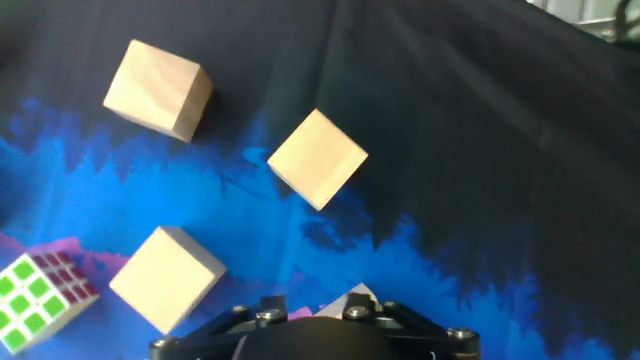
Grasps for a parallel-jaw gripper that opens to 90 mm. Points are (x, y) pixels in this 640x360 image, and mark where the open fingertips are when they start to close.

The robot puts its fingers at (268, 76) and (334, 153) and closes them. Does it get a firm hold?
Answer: No

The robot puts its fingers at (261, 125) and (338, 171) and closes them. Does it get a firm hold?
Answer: No

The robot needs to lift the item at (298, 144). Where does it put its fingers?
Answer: [[282, 133], [351, 194]]

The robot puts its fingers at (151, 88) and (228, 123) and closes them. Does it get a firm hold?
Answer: No

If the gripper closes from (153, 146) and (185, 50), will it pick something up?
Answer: Yes

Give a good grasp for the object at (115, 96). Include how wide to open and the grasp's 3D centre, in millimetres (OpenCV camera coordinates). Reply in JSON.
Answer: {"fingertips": [[142, 142], [182, 49]], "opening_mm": 89, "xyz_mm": [-138, -69, 391]}

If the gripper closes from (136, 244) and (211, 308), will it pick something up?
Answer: Yes

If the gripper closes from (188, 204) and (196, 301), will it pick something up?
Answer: No

